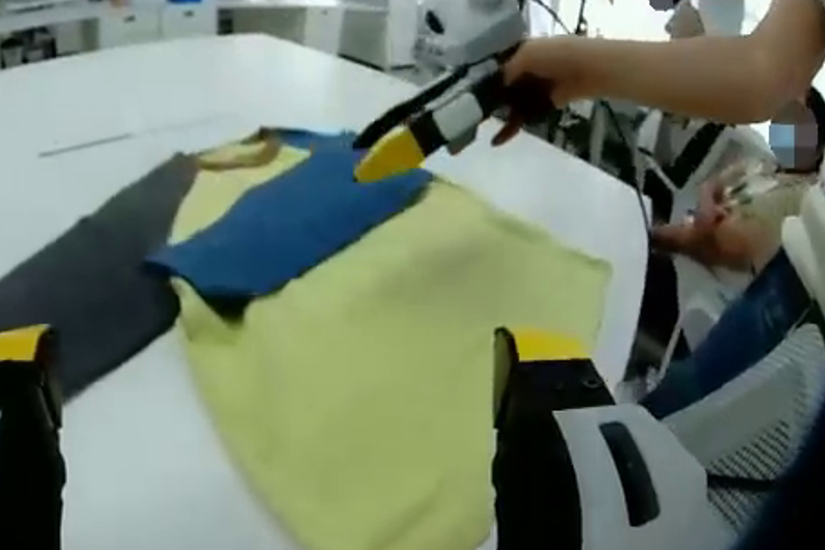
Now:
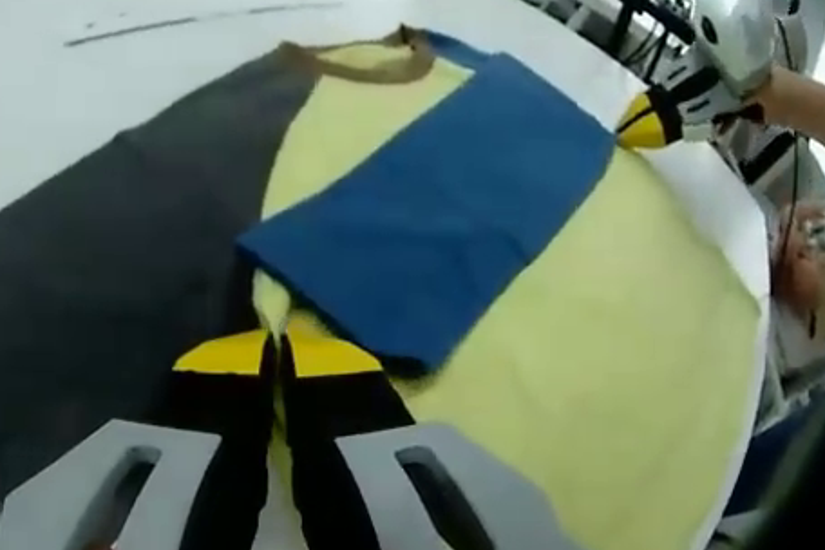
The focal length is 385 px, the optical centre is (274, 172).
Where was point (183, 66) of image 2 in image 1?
[120, 171]
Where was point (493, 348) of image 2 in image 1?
[297, 307]
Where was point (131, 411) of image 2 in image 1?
[98, 341]
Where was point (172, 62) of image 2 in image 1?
[113, 169]
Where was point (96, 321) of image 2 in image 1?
[79, 302]
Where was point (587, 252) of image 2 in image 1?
[386, 256]
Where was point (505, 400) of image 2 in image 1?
[305, 334]
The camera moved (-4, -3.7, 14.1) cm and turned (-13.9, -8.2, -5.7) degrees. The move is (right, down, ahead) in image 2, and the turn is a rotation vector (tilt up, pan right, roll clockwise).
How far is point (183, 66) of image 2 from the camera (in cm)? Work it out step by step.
Same point in image 1: (120, 171)
Lens distortion: too large to triangulate
Estimated depth ≈ 26.8 cm
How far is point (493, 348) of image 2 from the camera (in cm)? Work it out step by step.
Same point in image 1: (297, 307)
Lens distortion: too large to triangulate
Estimated depth ≈ 12.3 cm
